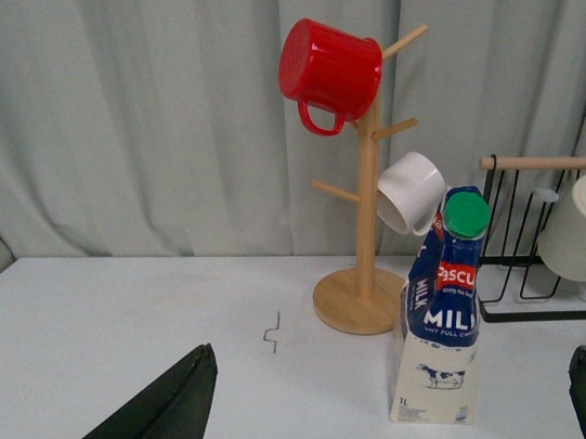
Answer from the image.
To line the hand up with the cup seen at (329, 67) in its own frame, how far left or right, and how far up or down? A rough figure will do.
Move the gripper 2 cm to the left and 3 cm up.

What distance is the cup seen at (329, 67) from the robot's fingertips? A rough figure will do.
About 31 cm from the cup seen at (329, 67).

